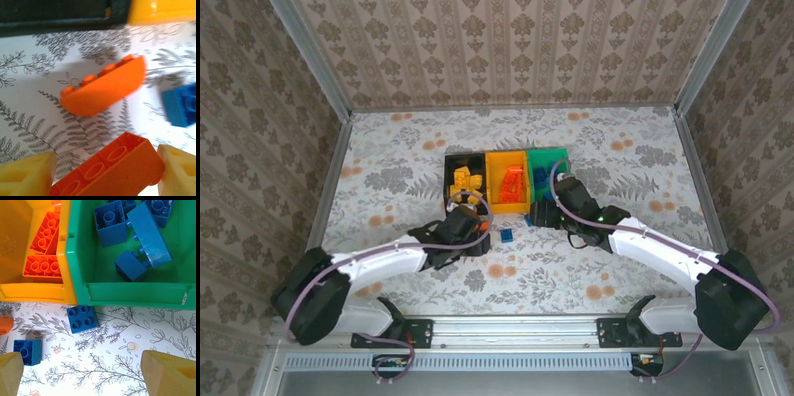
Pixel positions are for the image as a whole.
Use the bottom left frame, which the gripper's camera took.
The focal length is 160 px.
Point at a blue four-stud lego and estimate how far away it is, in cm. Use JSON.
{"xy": [82, 319], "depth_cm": 19.0}
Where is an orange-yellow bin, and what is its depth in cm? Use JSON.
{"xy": [9, 253], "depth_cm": 22.8}
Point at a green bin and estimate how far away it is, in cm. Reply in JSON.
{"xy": [132, 287], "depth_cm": 15.4}
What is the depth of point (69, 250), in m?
0.144
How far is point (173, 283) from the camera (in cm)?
14.3
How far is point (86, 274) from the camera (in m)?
0.171
